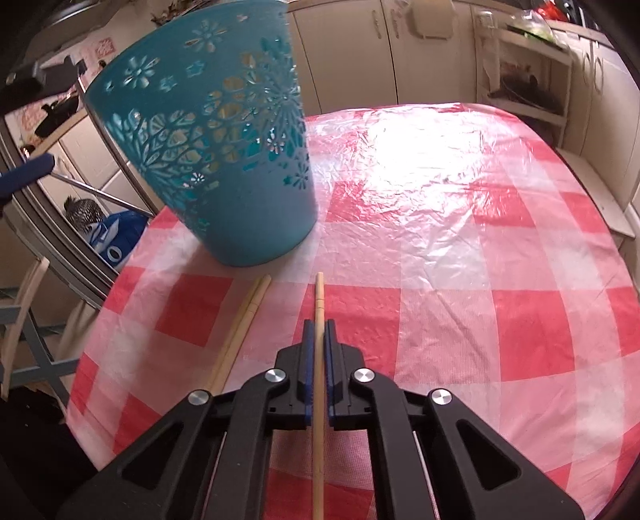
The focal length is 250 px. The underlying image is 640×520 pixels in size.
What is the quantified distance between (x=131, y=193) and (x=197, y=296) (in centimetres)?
108.0

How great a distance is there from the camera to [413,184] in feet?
0.607

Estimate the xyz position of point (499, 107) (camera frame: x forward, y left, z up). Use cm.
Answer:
(52.9, -60.8, 54.4)

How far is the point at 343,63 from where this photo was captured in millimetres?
774

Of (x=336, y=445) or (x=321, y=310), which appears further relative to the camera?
(x=321, y=310)

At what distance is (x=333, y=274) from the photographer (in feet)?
0.496

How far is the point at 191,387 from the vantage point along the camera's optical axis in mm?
121

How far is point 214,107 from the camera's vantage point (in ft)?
0.269

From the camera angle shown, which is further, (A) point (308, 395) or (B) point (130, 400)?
(B) point (130, 400)

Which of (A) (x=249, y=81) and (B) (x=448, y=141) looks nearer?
(A) (x=249, y=81)

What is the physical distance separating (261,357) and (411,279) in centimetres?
9.6

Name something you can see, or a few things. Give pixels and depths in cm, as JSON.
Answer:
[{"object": "teal cut-out basket", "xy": [224, 160], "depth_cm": 10.4}, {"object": "single chopstick", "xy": [319, 316], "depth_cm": 13.0}, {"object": "bench", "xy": [480, 280], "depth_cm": 12.3}]

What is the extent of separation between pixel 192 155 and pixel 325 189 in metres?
0.129

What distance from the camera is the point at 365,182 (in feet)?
0.655

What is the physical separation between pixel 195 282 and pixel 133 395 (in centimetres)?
10.2

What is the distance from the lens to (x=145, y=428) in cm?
10.3

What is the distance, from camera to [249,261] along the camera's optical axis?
0.541 ft

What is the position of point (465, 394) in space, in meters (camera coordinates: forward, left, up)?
(0.090, -0.069, -0.059)
